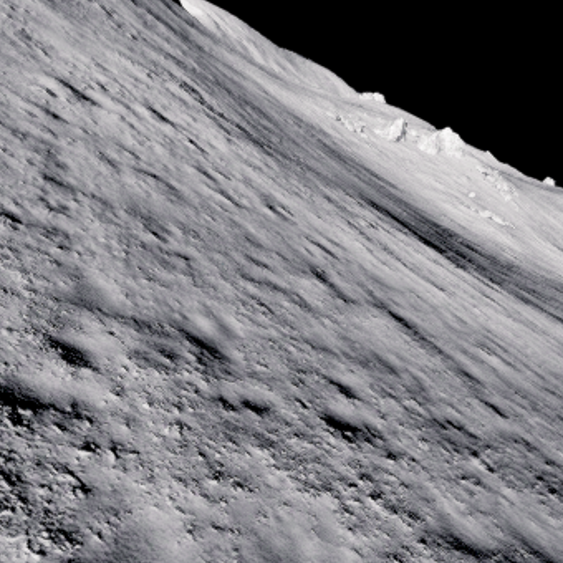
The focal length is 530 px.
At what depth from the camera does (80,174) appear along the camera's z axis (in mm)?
11368

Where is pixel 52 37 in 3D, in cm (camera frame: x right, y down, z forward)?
(-802, -844, 2065)

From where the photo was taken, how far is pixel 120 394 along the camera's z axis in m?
6.02

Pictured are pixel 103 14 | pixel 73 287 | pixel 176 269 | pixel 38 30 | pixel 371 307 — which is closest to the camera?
pixel 73 287

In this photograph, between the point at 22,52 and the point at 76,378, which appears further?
the point at 22,52

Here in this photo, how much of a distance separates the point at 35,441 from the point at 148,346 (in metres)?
2.27

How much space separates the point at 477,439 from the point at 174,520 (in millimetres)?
6112

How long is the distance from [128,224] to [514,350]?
11388 millimetres

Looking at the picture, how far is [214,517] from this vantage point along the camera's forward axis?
16.4 ft

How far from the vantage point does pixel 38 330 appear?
254 inches

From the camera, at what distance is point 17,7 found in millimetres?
21604

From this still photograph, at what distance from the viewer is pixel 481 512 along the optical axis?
22.8ft

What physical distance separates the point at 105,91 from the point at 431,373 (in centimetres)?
1376

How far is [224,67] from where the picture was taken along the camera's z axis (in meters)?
45.5

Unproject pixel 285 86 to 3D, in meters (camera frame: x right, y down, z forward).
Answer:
(0.63, -18.82, 55.59)

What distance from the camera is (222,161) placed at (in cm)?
1787

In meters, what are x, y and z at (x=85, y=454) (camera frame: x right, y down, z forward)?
(-1.88, 1.69, 5.06)

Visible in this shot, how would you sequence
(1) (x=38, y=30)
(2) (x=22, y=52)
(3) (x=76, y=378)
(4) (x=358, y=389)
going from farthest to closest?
(1) (x=38, y=30) → (2) (x=22, y=52) → (4) (x=358, y=389) → (3) (x=76, y=378)

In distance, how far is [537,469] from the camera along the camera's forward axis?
350 inches

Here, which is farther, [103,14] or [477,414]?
[103,14]

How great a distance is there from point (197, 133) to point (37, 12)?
8.72 metres

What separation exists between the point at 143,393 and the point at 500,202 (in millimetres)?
54230

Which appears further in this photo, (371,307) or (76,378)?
(371,307)
